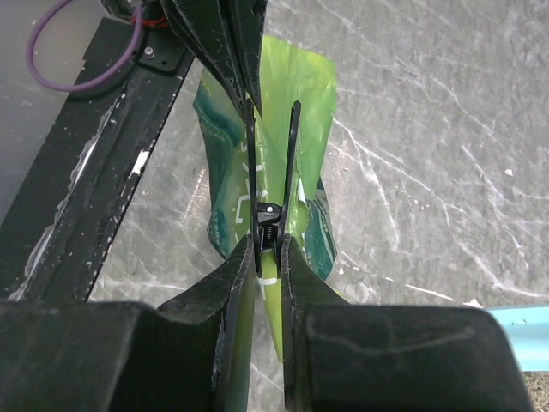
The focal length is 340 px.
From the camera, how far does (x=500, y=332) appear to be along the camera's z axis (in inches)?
1.30

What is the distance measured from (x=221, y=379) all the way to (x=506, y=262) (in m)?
0.445

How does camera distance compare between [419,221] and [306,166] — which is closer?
[306,166]

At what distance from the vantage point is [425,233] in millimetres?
405

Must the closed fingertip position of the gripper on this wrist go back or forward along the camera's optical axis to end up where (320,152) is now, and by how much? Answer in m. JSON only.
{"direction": "forward", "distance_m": 0.120}

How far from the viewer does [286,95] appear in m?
0.261

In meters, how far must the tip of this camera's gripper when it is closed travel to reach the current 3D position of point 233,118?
0.148

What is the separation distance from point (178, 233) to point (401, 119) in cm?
31.3

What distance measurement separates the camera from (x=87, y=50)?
41.9cm

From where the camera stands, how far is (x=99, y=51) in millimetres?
419

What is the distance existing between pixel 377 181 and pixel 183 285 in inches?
10.15

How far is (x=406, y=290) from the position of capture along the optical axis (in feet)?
1.270

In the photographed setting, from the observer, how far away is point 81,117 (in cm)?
39.9

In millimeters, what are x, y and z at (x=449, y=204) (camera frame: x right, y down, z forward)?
(208, 1, 415)

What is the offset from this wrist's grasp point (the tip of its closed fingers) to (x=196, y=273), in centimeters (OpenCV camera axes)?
(-8.9, 5.8, 22.4)

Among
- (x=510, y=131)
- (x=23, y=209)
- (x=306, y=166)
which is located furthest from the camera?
(x=510, y=131)

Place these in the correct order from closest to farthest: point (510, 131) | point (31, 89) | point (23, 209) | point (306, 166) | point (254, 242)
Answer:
point (254, 242), point (306, 166), point (23, 209), point (31, 89), point (510, 131)

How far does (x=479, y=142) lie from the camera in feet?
1.436

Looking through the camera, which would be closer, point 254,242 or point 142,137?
point 254,242

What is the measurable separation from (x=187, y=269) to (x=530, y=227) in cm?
42.0

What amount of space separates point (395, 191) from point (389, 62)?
0.182 meters

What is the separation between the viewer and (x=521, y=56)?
47.5 centimetres

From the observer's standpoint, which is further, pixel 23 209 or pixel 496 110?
pixel 496 110

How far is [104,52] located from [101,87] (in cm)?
4.7

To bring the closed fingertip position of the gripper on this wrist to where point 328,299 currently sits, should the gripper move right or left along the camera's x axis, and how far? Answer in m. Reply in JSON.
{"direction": "right", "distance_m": 0.017}

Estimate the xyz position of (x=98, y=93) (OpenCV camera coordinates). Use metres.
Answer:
(-0.223, -0.134, 0.408)

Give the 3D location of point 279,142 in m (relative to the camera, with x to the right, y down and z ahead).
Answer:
(-0.001, -0.042, 0.234)
